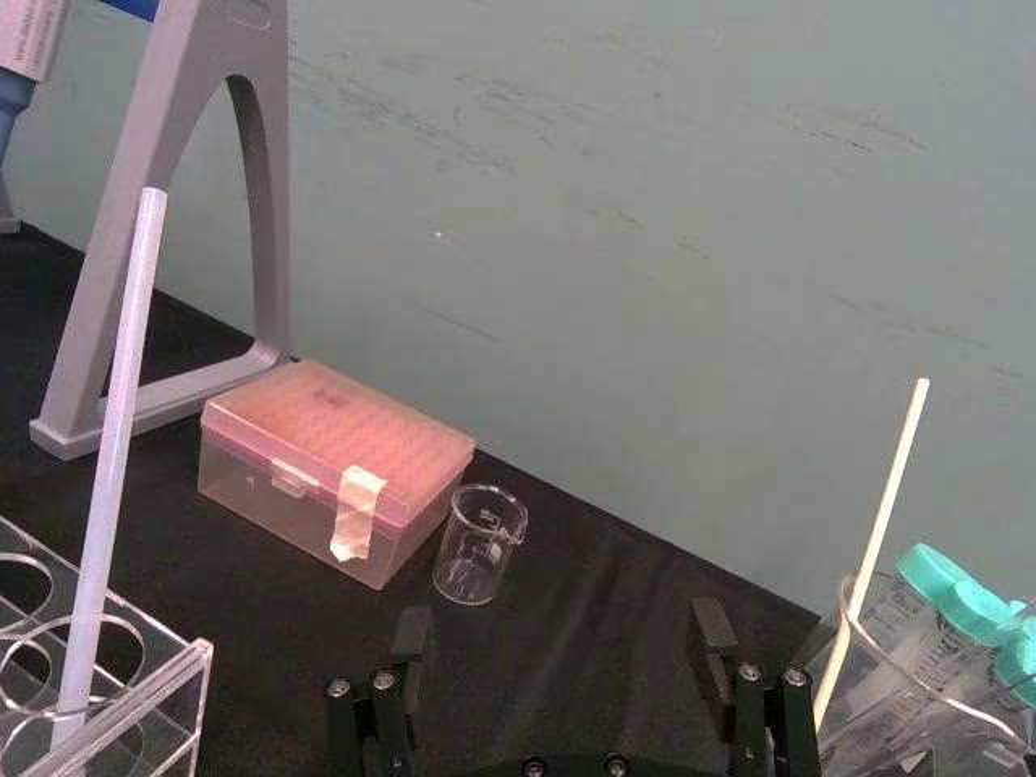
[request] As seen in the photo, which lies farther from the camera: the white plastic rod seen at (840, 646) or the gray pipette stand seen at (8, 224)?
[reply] the gray pipette stand
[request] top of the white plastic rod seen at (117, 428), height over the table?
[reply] 166 millimetres
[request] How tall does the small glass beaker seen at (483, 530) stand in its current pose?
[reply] 47 millimetres
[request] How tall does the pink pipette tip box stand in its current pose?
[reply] 54 millimetres
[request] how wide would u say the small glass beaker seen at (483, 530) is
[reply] 33 millimetres
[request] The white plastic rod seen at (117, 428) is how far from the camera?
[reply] 174 millimetres
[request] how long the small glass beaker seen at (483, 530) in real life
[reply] 61 millimetres
